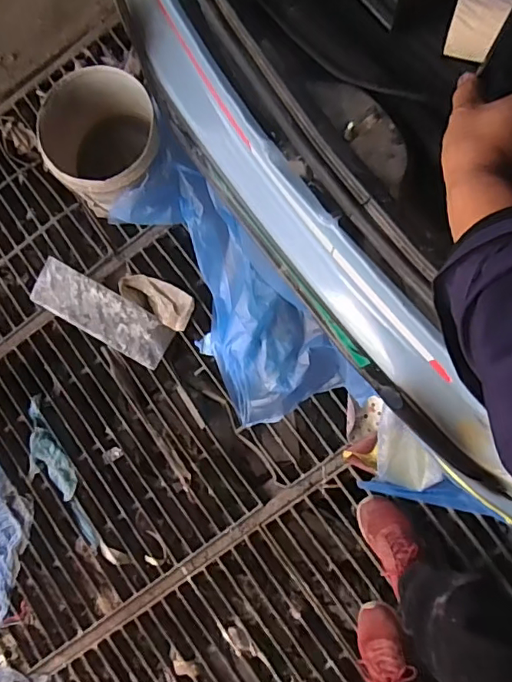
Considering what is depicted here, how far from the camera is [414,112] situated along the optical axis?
0.597m

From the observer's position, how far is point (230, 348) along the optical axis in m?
1.193

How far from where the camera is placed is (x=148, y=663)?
4.130 ft

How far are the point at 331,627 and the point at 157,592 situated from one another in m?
0.416

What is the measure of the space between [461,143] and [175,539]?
43.38 inches

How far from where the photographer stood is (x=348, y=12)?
2.050 feet

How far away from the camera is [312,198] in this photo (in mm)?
641

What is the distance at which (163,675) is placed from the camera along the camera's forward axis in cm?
124.9

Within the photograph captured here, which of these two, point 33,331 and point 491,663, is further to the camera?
point 33,331

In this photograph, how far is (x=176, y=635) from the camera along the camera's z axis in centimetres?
125.7

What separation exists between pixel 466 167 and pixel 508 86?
0.136m

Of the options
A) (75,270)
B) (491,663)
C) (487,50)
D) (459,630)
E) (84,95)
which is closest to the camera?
(487,50)

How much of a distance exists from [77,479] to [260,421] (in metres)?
0.494

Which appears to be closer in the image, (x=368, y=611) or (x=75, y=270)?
(x=368, y=611)

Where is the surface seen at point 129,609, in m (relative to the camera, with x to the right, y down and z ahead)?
(-0.310, 0.656, 1.274)

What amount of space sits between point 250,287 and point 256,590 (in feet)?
2.351

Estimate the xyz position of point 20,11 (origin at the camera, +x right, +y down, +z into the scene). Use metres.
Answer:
(-0.660, -0.921, 1.445)

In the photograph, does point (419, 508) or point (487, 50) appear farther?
point (419, 508)

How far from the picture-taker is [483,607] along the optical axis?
0.750 metres

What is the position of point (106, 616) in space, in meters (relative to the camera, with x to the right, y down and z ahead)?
(-0.367, 0.673, 1.272)

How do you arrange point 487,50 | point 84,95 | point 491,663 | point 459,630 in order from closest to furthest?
point 487,50 < point 491,663 < point 459,630 < point 84,95

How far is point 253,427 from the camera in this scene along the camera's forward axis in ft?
4.224

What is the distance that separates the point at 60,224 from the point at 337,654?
1251mm
